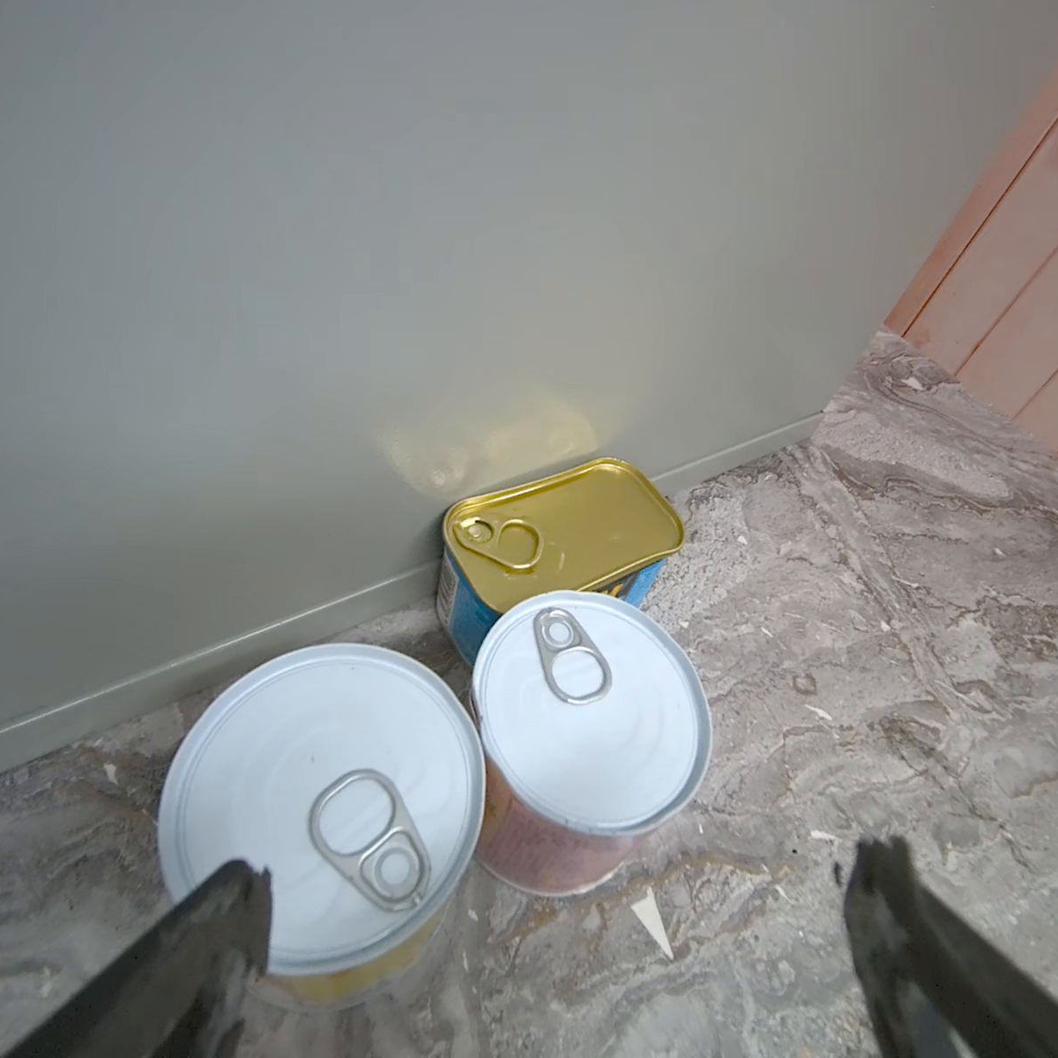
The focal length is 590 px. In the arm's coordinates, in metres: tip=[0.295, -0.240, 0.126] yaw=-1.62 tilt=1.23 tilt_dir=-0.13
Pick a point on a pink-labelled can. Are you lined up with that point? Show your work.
Pink-labelled can: at (588, 692)
Going straight down, the gripper lands at: (459, 1011)
Gap right in the image ≈ 0.027 m
Gap up in the image ≈ 0.068 m
Image right, in the arm's axes = (cos(yaw), sin(yaw)) = (cos(-1.62), sin(-1.62)) = (-0.049, -0.999)
Image up, in the arm's axes = (-sin(yaw), cos(yaw)) = (0.999, -0.049)
Move = gap right × image right + gap up × image up = 0.027 × (-0.049, -0.999) + 0.068 × (0.999, -0.049) = (0.067, -0.030) m
New position = tip + move = (0.295, -0.240) + (0.067, -0.030) = (0.362, -0.270) m
Distance to move = √(0.067² + (-0.030)²) = 0.073 m
Lined up (within 0.02 m)? 0.073 ≥ 0.02, so no
